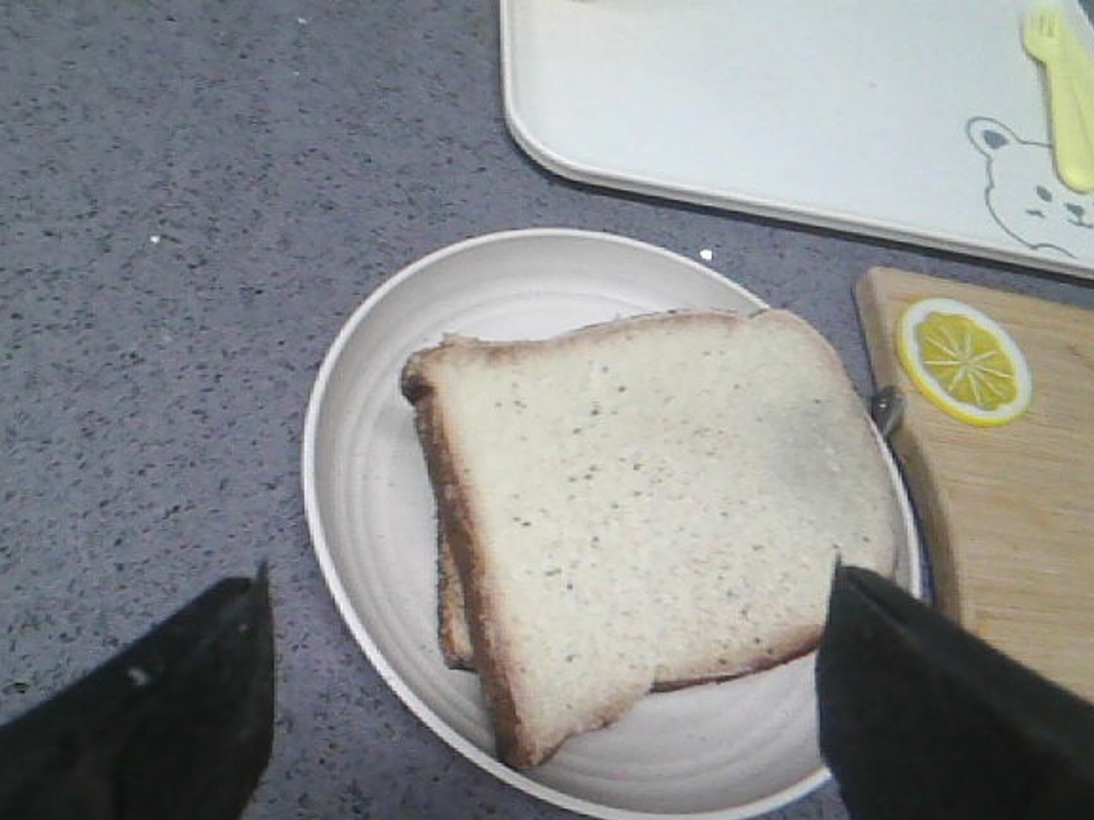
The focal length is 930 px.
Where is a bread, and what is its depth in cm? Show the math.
Location: (659, 480)
Endpoints: (617, 321), (710, 678)
Apparent span = √((710 − 617)² + (678 − 321)²) = 369 px
Actual span ≈ 10.3 cm
Depth = focal length × actual span ÷ apparent span = 930 × 10.3 ÷ 369 = 26.0 cm
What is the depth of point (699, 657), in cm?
25.1
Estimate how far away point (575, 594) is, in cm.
24.6
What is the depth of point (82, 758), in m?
0.07
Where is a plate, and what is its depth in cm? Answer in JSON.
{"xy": [708, 752], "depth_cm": 27.3}
